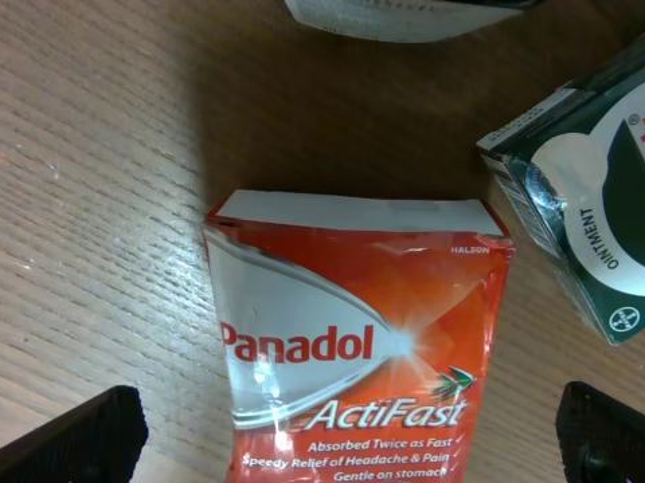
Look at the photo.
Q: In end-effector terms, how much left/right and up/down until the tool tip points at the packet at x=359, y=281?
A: 0.005 m right, 0.022 m up
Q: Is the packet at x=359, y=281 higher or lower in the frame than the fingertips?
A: higher
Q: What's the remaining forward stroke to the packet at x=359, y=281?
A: about 0.012 m
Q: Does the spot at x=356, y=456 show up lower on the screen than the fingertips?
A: yes
